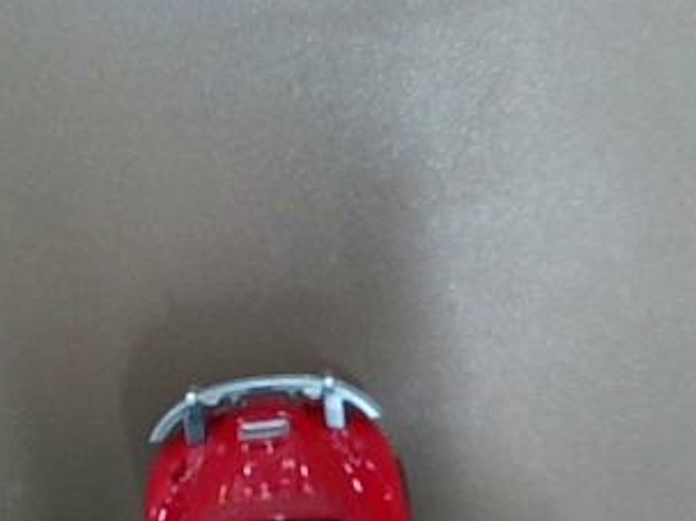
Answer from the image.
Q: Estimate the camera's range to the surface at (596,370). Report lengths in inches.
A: 6.5
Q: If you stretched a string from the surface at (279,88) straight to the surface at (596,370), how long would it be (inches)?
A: 3.0
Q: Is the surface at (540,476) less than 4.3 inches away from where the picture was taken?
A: No.
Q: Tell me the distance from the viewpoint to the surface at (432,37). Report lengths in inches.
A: 6.3
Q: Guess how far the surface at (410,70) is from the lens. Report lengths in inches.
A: 6.3
